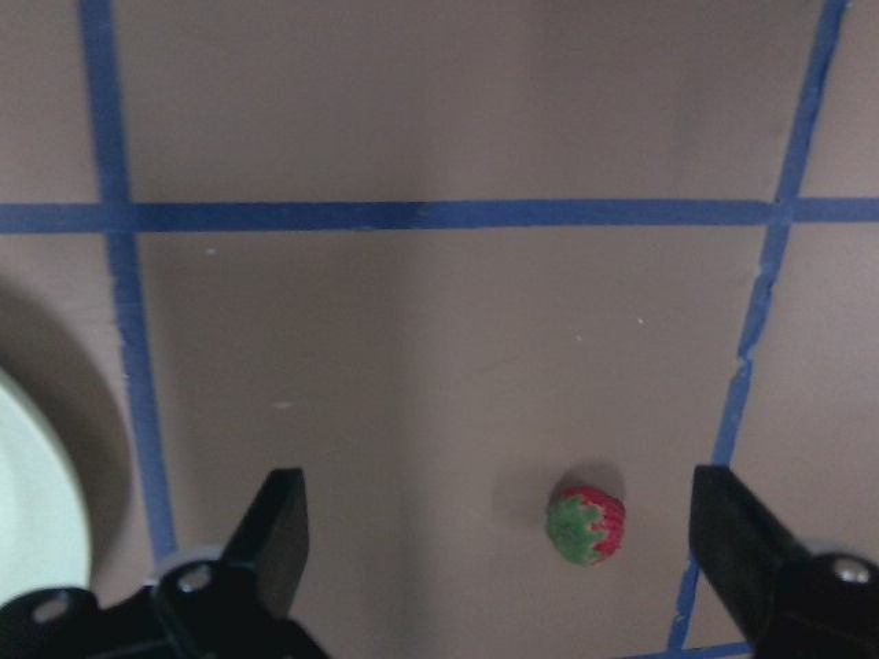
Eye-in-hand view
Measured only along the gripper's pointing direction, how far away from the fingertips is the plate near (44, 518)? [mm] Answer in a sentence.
The forward offset of the plate near (44, 518) from the gripper's fingertips along the approach axis is 59 millimeters.
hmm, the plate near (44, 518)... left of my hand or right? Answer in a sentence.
To reach the plate near (44, 518), the hand has to go left.
